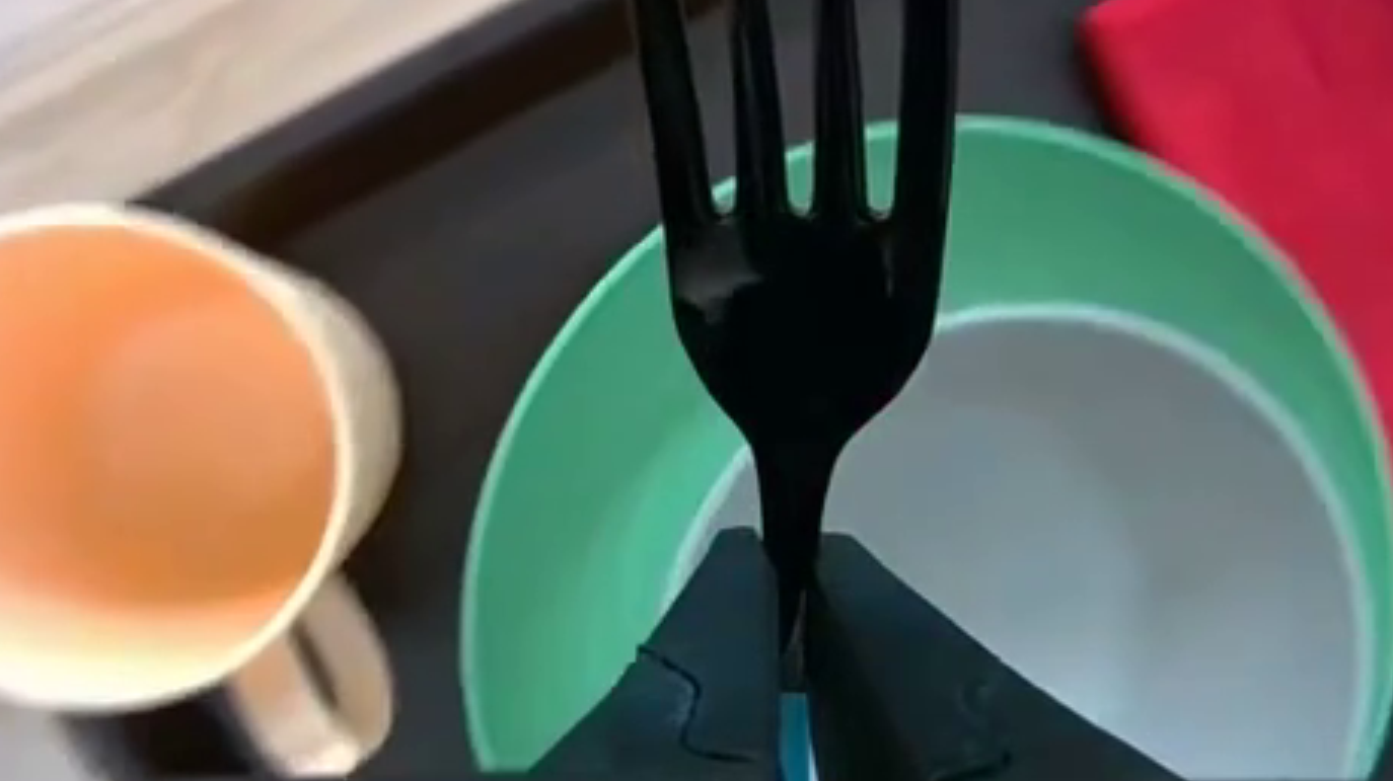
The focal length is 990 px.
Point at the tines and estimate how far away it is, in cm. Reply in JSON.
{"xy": [840, 129], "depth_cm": 8.9}
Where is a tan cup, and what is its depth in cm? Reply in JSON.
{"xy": [83, 454], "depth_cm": 24.1}
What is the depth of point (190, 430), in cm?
25.2
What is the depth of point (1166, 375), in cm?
22.2
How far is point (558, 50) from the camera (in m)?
0.252
